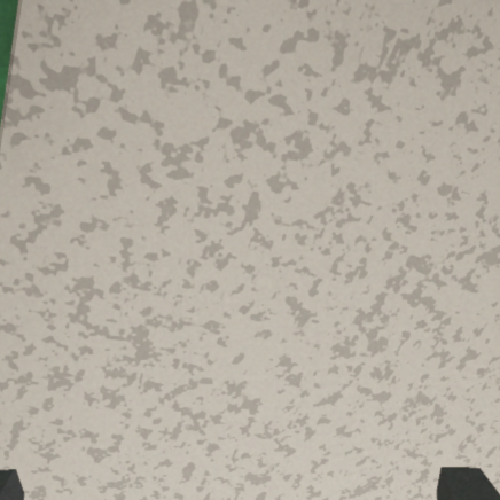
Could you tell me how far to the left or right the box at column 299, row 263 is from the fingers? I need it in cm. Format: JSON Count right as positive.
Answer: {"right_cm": 1.4}
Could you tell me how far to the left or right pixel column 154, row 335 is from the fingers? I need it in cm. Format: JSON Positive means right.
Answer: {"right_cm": -2.6}
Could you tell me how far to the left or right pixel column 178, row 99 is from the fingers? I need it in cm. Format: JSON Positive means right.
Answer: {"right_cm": -1.4}
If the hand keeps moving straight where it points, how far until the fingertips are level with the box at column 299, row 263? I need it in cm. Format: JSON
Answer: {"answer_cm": 6.9}
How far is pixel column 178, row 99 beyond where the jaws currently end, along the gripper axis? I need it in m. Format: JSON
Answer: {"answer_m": 0.065}
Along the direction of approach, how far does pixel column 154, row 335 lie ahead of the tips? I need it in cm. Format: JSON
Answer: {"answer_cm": 6.0}
